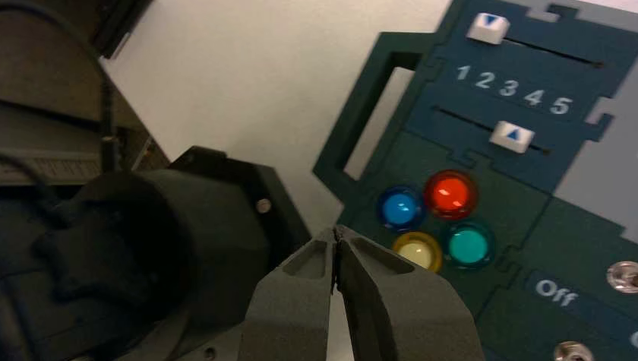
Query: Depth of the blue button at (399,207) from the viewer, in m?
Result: 0.216
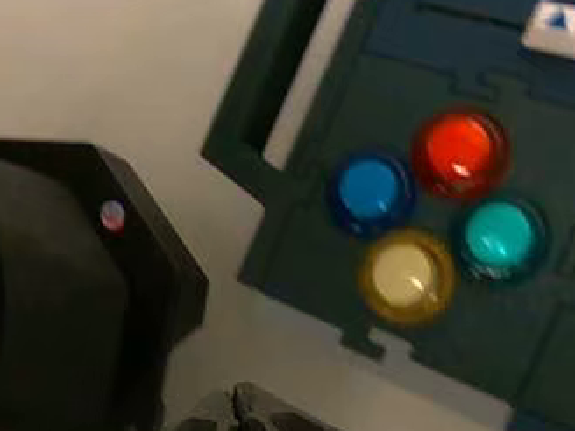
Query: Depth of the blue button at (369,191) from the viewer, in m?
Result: 0.273
